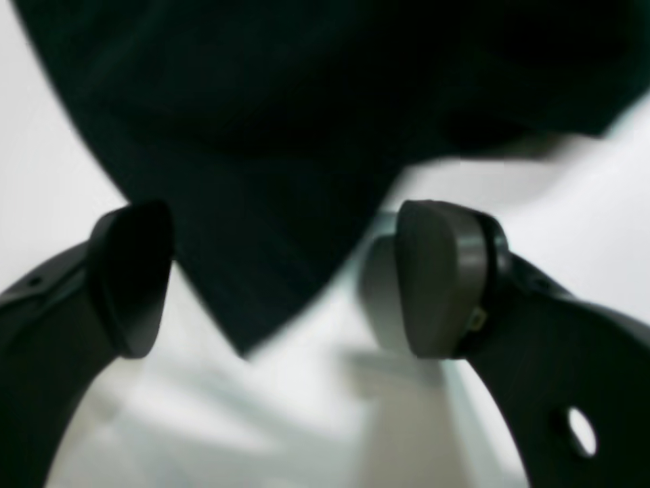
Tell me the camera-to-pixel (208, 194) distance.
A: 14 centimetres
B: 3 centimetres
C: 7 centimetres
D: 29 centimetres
A: 14 centimetres
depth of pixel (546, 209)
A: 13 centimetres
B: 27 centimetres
A: 13 centimetres
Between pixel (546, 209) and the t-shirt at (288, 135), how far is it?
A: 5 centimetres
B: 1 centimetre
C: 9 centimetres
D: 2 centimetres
C: 9 centimetres
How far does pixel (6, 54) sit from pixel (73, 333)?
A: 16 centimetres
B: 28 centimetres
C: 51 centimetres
A: 16 centimetres
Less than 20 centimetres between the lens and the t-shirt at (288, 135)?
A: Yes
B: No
A: Yes
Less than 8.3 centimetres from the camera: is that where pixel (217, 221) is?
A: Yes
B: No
B: No
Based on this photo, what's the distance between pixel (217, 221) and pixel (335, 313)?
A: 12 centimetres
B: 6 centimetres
B: 6 centimetres
